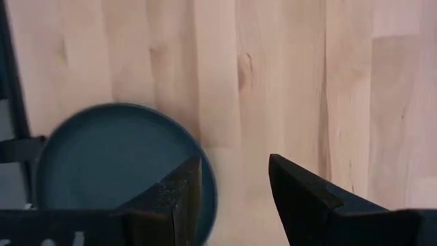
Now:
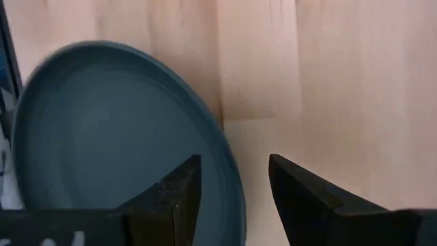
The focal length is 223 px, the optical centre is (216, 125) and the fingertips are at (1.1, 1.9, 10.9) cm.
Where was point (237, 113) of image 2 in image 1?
[210, 142]
